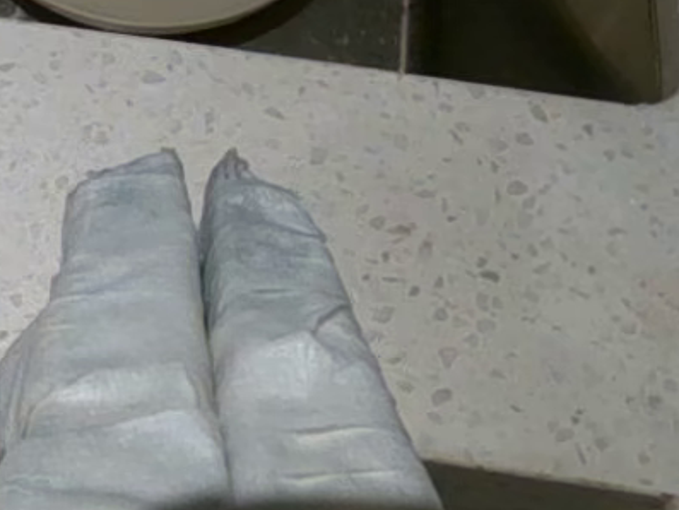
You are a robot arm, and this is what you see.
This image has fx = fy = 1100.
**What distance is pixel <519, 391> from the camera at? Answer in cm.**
27.0 centimeters.

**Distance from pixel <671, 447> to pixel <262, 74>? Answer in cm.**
13.1 centimeters.

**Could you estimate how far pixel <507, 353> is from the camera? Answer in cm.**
27.4 centimeters.

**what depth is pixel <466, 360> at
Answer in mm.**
271 millimeters.

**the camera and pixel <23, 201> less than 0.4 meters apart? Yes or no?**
Yes.

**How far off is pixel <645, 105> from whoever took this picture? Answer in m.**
0.335 meters.

